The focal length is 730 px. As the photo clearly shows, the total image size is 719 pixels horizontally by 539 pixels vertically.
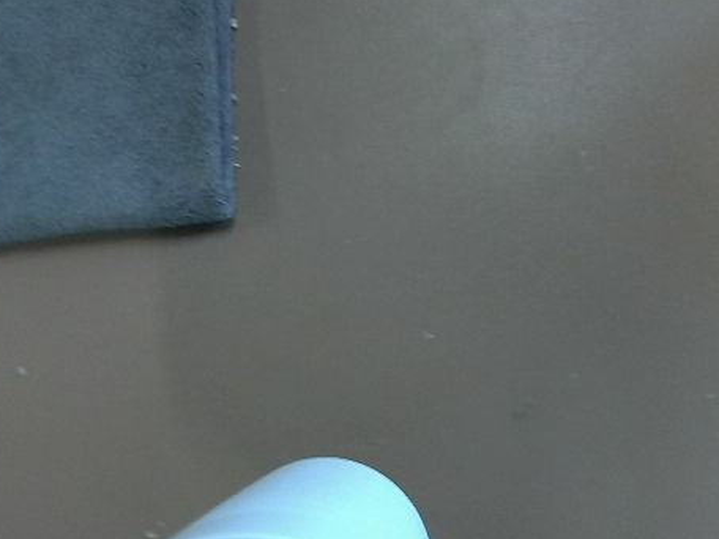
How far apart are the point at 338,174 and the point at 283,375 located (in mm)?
83

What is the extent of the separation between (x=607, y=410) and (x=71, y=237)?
22.4cm

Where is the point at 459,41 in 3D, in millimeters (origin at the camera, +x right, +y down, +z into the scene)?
(41, -92, 293)

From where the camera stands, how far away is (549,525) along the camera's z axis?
0.259 m

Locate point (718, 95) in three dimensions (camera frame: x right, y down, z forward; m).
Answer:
(0.137, -0.067, 0.274)

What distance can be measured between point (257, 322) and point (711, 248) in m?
0.174

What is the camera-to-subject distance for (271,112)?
0.301 meters

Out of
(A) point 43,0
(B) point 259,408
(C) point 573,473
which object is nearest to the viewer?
(C) point 573,473

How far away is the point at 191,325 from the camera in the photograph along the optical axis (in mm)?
292

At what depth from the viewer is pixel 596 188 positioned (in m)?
0.275

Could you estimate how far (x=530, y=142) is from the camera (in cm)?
28.2

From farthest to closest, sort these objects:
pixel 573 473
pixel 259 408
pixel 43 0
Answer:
pixel 43 0, pixel 259 408, pixel 573 473

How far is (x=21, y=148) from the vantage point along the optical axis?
306 mm

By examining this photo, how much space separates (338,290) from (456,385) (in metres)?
0.058

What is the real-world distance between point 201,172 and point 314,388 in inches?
3.74

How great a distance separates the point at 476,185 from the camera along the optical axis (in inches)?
11.14

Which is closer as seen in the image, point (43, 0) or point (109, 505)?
point (109, 505)

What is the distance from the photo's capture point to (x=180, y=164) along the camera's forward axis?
291mm

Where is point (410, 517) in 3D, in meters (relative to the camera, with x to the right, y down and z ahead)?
(0.018, 0.085, 0.249)

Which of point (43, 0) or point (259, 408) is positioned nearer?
point (259, 408)

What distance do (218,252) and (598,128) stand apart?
0.157 meters

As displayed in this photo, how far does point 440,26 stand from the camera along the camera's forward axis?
0.970 feet
